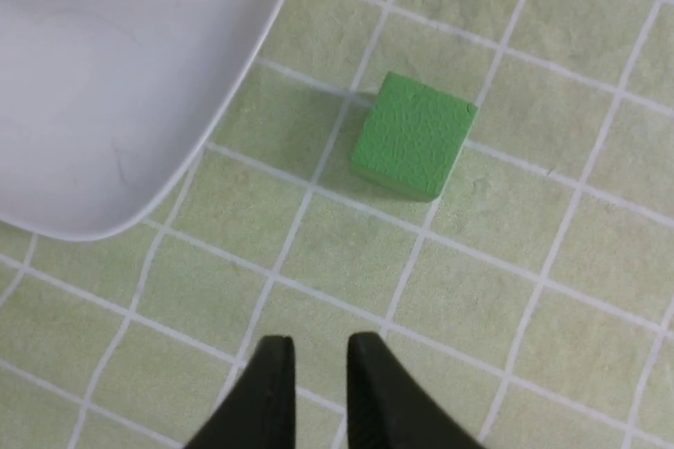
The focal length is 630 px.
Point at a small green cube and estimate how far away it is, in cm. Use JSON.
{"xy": [419, 121], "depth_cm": 22.2}
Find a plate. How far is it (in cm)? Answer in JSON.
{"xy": [38, 102], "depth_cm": 26.8}
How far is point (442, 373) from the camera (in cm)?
24.9
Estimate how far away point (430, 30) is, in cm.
26.0
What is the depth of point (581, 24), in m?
0.26
